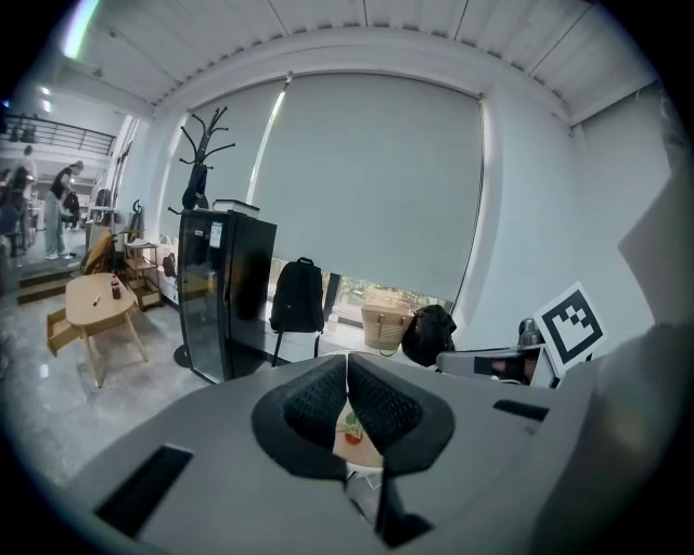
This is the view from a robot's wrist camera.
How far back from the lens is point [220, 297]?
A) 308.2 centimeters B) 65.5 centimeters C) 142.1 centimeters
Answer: B
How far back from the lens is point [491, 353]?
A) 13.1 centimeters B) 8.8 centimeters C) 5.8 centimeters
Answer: A
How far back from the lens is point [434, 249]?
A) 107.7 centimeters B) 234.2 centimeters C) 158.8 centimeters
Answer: A
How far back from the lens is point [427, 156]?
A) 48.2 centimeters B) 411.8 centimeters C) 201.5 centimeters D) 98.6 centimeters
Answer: D
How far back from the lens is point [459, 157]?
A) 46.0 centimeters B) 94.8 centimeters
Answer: B
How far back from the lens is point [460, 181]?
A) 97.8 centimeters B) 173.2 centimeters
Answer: A
